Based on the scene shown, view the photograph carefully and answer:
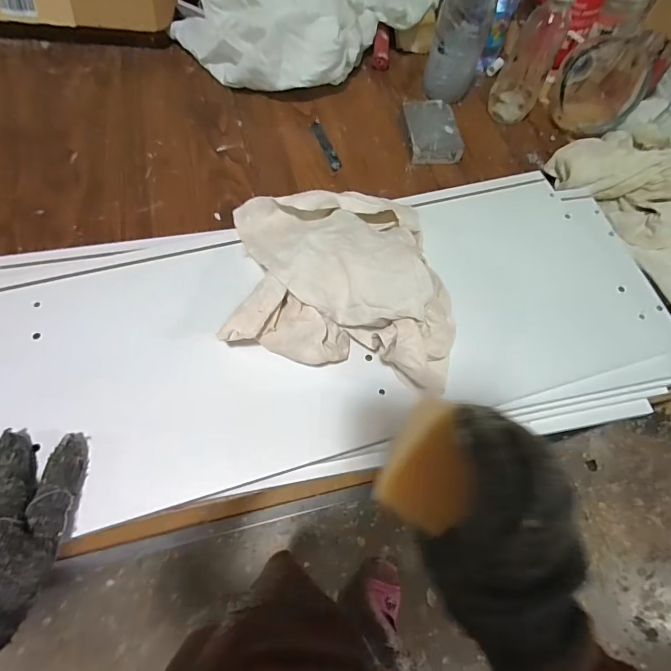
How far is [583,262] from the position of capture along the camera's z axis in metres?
0.419

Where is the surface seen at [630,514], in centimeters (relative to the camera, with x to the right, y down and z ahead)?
(86.3, 52.2, 118.5)

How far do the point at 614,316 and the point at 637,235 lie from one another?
17.2 cm

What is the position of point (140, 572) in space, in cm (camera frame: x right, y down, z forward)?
(-49.0, 59.7, 102.1)

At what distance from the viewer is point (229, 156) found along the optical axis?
53.4cm

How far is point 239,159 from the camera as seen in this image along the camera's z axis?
533 millimetres

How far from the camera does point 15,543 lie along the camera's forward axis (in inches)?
9.39

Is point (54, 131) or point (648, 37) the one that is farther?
point (648, 37)

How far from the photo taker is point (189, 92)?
0.590m

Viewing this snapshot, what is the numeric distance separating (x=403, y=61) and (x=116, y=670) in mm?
1420

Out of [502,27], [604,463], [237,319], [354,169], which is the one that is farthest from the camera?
[604,463]

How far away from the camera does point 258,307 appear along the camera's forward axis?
32.7 cm

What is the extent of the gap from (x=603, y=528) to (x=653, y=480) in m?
0.216

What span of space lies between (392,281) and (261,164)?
1.069 feet

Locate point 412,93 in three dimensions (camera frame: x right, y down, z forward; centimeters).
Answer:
(11.7, -36.8, 61.6)

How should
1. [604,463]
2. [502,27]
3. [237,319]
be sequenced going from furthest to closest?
[604,463]
[502,27]
[237,319]

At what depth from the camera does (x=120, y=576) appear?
3.353ft

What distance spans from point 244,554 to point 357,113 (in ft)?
3.540

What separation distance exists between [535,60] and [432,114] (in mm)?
138

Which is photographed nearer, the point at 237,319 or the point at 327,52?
the point at 237,319

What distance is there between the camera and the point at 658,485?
1.225 metres

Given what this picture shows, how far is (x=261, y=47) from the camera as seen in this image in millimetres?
526
